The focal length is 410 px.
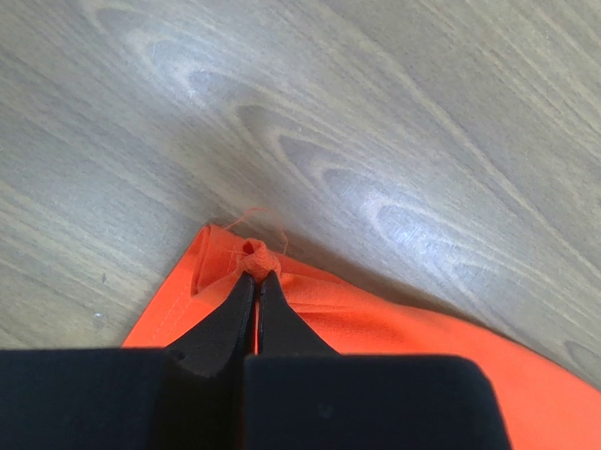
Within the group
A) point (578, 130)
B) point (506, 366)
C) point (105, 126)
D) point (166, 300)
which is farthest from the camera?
point (506, 366)

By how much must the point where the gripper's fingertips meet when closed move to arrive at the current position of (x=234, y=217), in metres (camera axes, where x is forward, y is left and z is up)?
(0.053, 0.019, 0.025)

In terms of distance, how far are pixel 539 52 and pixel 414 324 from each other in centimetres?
15.2

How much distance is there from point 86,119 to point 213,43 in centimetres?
6.6

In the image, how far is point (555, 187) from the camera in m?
0.23

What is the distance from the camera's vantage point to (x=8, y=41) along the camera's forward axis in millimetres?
164

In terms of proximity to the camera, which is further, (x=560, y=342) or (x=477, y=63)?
(x=560, y=342)

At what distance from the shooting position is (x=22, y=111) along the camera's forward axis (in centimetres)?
17.2

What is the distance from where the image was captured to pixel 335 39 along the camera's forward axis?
188 millimetres

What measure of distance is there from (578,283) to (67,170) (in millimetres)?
286

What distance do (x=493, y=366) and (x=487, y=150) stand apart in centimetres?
13.0

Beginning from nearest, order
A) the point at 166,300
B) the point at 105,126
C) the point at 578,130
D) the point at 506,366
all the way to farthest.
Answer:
the point at 105,126 < the point at 166,300 < the point at 578,130 < the point at 506,366

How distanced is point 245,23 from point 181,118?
0.05m

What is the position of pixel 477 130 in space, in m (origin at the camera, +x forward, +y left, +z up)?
(0.212, -0.089, 0.048)

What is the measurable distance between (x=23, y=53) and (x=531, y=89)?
239 mm

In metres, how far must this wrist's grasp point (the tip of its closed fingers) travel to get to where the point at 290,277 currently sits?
0.06

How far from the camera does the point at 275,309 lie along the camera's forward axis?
10.2 cm

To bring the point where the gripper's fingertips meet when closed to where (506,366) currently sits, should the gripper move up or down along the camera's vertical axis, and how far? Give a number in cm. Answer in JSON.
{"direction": "down", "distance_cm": 6.5}

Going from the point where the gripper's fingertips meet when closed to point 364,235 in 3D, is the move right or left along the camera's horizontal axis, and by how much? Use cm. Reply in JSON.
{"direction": "right", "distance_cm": 4.8}

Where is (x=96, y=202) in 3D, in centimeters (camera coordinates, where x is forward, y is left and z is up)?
(18.7, 9.7, 1.1)

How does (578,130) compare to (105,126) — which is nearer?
(105,126)

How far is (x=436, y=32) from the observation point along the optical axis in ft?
0.64

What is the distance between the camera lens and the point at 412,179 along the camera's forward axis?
0.21 m

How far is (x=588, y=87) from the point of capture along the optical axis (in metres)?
0.22

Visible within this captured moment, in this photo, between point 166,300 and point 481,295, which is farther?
point 481,295

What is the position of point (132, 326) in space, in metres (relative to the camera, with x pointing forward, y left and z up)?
(0.206, 0.088, -0.053)

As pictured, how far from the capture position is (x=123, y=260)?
19.6cm
